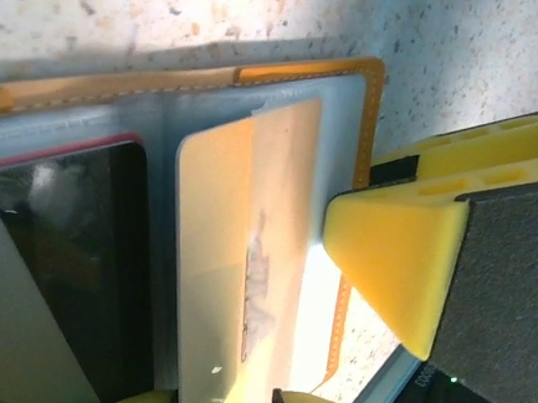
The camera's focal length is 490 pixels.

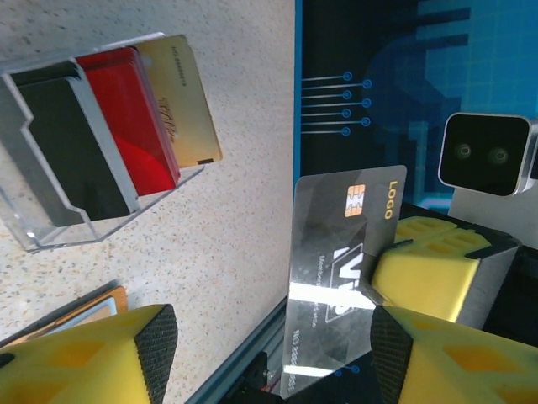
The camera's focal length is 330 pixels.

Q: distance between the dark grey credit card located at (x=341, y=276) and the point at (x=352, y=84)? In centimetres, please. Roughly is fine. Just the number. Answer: 62
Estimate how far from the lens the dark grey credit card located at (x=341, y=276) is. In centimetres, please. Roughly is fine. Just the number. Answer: 12
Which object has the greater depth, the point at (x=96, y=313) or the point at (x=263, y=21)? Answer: point at (x=263, y=21)
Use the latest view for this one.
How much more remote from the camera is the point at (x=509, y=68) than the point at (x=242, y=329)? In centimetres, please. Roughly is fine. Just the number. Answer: 7
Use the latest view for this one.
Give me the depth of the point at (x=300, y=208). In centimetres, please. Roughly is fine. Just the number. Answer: 10
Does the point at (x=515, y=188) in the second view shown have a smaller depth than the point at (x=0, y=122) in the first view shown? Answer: No
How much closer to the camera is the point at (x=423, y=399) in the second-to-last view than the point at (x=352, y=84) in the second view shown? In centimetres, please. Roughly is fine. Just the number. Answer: 37
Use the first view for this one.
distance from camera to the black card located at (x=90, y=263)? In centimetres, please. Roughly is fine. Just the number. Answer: 8
